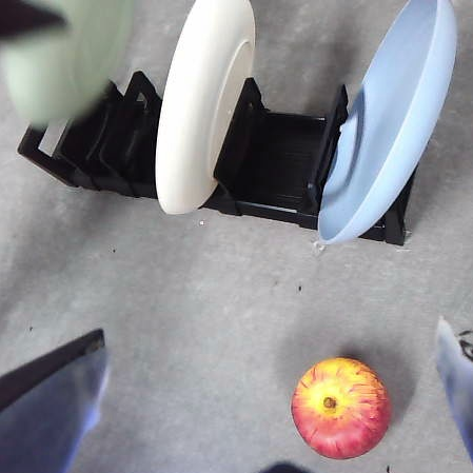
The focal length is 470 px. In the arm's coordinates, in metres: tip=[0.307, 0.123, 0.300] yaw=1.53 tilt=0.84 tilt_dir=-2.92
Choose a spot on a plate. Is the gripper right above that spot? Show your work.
Plate: pixel (213, 58)
Where the gripper would land: (371, 425)
Error right in the picture ~ -0.073 m
Error up in the picture ~ 0.224 m
Picture right, in the arm's axes = (cos(yaw), sin(yaw)) = (cos(1.53), sin(1.53)) = (0.041, 0.999)
Picture up, in the arm's axes = (-sin(yaw), cos(yaw)) = (-0.999, 0.041)
Move = error right * picture right + error up * picture up = -0.073 * (0.041, 0.999) + 0.224 * (-0.999, 0.041) = (-0.227, -0.064) m
Goal = tip + move = (0.307, 0.123) + (-0.227, -0.064) = (0.080, 0.059) m
Distance to move = sqrt((-0.227)**2 + (-0.064)**2) = 0.236 m
Lined up (within 0.02 m)? 0.236 >= 0.02, so no
